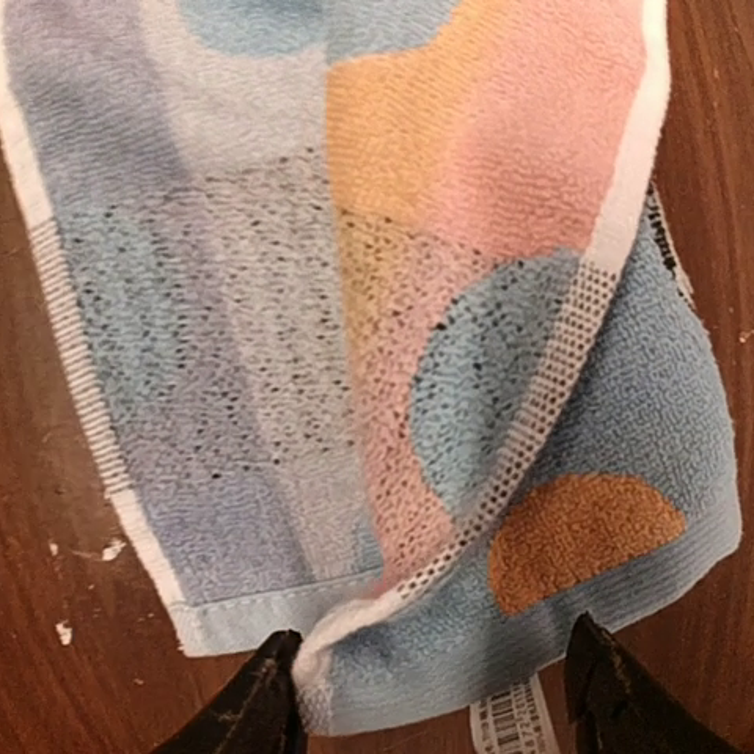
**Give the sideways, vertical and forward/back distances from the fingertips to the towel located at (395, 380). [centimetres]**
left 0.8 cm, up 5.2 cm, forward 1.5 cm

